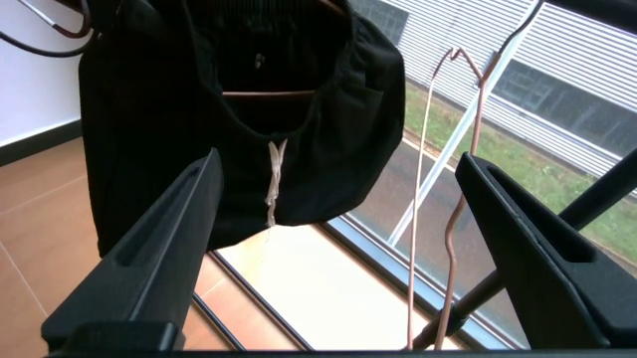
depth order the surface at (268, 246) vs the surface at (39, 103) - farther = the surface at (39, 103)
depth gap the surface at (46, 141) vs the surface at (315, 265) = 0.3 metres
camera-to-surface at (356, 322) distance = 1.1 metres
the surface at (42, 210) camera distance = 1.2 metres
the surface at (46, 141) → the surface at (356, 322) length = 1.6 metres
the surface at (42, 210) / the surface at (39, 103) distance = 0.5 metres
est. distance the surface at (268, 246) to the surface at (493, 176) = 1.1 metres
